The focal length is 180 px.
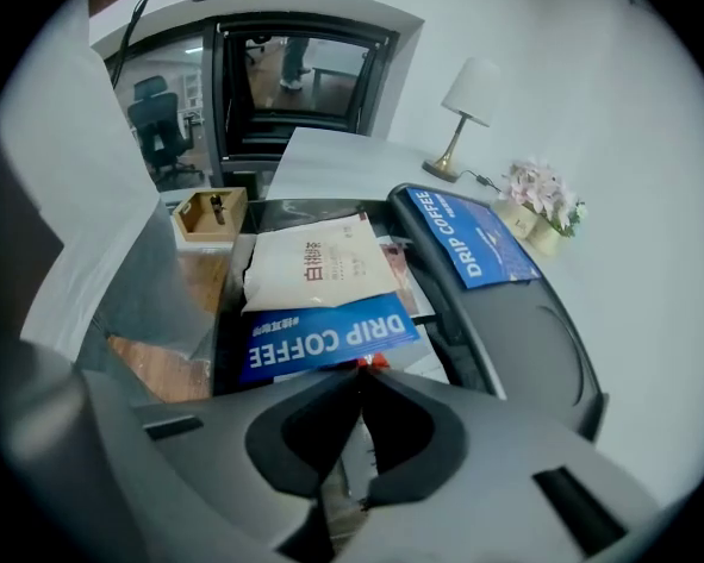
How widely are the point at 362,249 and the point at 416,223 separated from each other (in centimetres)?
4.5

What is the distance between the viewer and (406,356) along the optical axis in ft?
0.366

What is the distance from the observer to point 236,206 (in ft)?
2.954

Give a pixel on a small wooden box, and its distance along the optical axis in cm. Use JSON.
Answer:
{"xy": [207, 214], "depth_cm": 103.4}

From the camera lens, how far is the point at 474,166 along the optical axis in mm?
825

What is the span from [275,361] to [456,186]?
2.073 feet

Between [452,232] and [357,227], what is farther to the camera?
[357,227]

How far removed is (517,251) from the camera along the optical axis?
133mm

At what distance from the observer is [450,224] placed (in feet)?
0.396

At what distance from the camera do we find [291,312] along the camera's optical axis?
10.2cm

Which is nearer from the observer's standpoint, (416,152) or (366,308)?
(366,308)

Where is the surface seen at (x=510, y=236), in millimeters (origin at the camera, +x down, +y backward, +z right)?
(-47, -148, 166)

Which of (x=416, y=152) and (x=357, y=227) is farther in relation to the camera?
(x=416, y=152)

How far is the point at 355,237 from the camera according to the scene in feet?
0.452

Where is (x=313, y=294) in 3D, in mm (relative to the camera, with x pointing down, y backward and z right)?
(8, -103, -22)

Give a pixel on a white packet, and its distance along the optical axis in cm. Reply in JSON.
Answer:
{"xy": [315, 262], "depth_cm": 11.5}

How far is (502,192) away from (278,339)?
50.0 centimetres

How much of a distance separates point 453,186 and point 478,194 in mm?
116

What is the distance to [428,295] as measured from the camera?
11.9 centimetres
